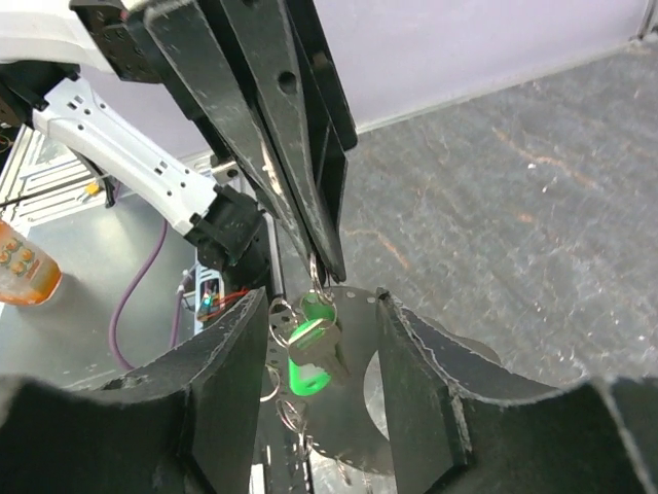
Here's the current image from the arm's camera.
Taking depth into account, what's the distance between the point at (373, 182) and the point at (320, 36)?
48.6 centimeters

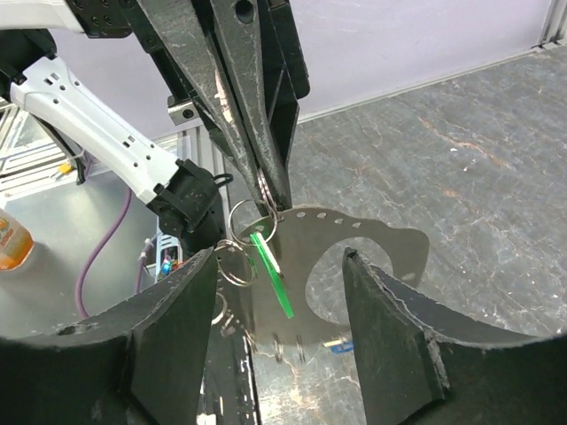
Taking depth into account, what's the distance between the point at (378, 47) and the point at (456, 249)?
45.2 centimeters

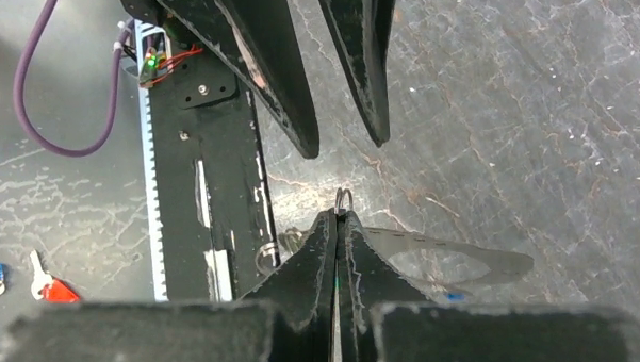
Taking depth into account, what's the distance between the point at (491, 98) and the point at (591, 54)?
10.0 centimeters

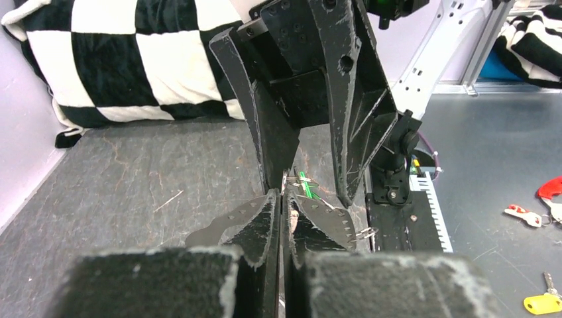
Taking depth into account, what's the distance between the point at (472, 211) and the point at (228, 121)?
56.2 centimeters

